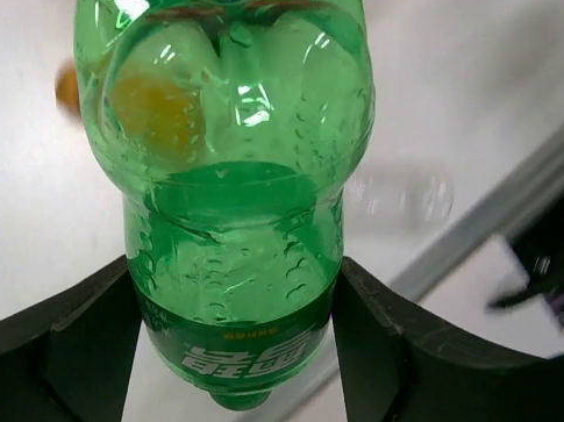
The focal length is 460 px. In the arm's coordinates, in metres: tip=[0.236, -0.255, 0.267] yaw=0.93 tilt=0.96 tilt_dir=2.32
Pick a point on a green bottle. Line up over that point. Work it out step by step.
Green bottle: pixel (228, 174)
Spot straight below the gripper: (237, 265)
Offset right in the image ≈ -0.014 m
Offset up in the image ≈ 0.021 m
Image right, in the arm's axes = (cos(yaw), sin(yaw)) = (cos(0.93), sin(0.93)) = (0.598, 0.802)
Image up, in the arm's axes = (-sin(yaw), cos(yaw)) = (-0.802, 0.598)
Move = offset right × image right + offset up × image up = -0.014 × (0.598, 0.802) + 0.021 × (-0.802, 0.598) = (-0.025, 0.001) m
Goal = tip + move = (0.236, -0.255) + (-0.025, 0.001) = (0.211, -0.254) m
Distance to move = √((-0.025)² + 0.001²) = 0.025 m
Lined up before moving (within 0.02 m)? 0.025 ≥ 0.02, so no
